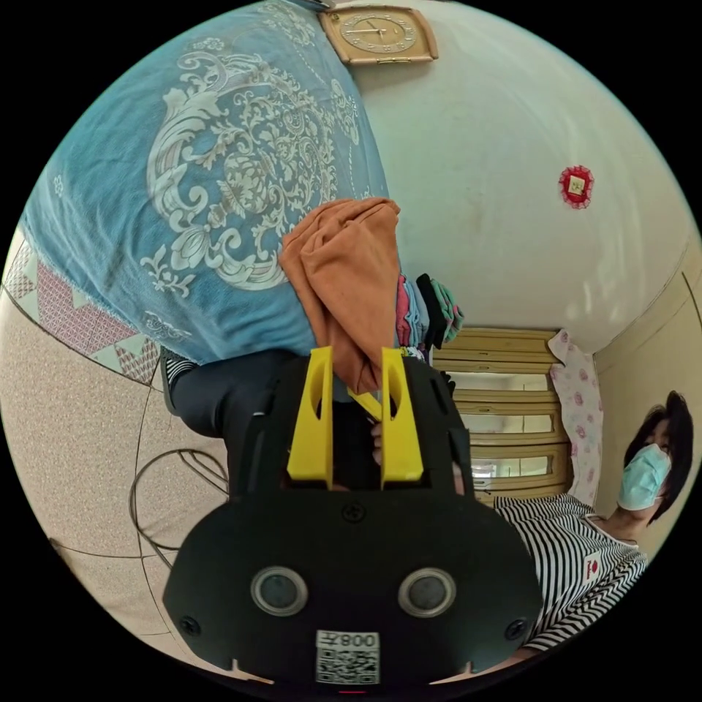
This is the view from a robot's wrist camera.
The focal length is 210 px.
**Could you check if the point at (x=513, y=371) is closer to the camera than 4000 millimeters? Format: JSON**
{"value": true}

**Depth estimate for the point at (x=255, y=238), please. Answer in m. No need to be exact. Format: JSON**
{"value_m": 0.19}

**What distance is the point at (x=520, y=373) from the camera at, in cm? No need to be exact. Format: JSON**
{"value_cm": 169}

